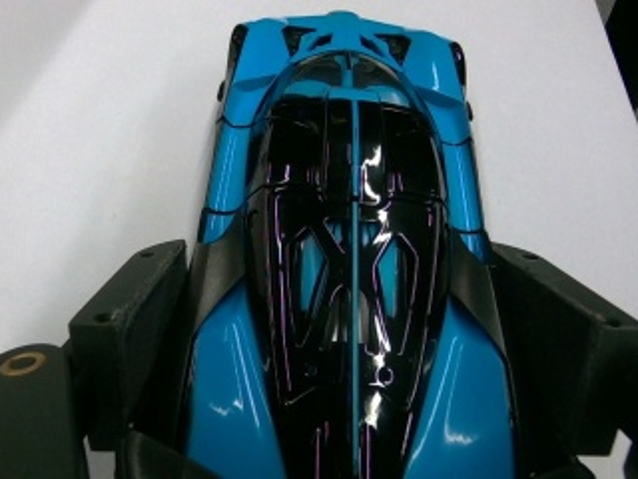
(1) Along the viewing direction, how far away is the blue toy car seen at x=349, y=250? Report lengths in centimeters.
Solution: 7 centimetres
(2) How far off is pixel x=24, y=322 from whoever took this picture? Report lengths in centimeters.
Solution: 10 centimetres
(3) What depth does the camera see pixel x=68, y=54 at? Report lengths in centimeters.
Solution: 14 centimetres
